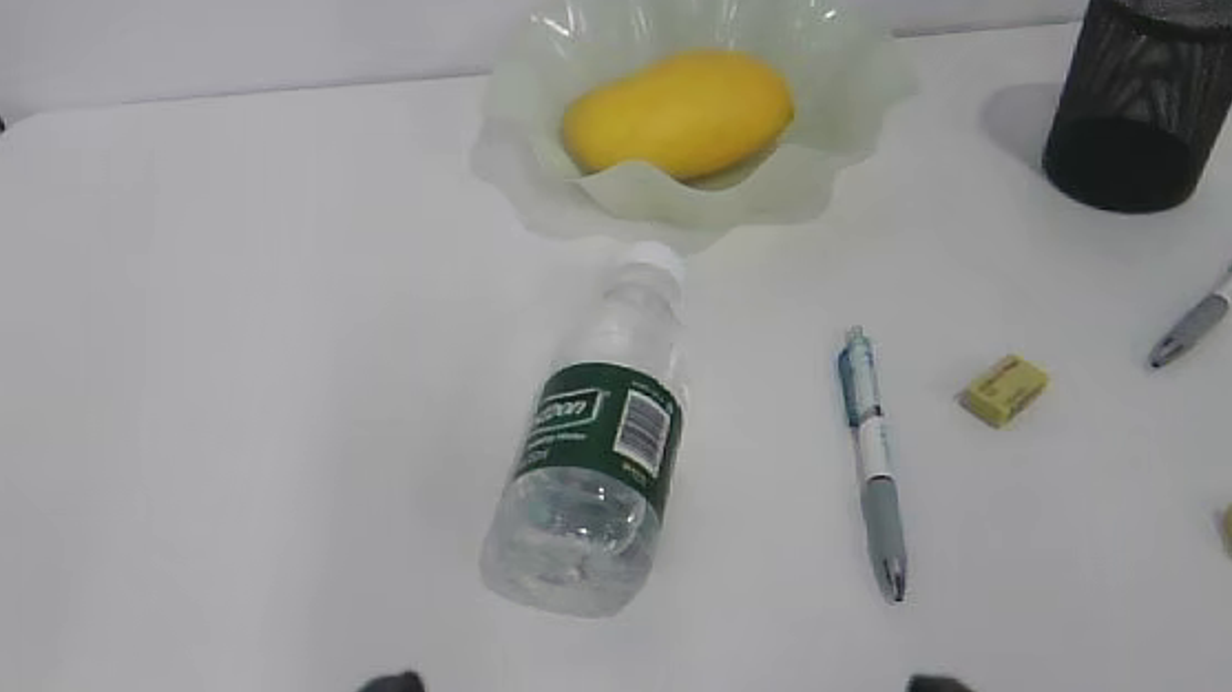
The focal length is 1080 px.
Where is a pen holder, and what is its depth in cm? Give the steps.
Position in the image: (1155, 85)
Edges: (1072, 58), (1230, 106)
Span in the image = √((1230 - 1072)² + (106 - 58)²) = 165 px
Real span ≈ 7.5 cm
Depth = focal length × real span / span in the image = 1080 × 7.5 / 165 = 49.1 cm
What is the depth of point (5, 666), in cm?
39.1
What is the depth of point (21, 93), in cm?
62.8
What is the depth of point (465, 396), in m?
0.476
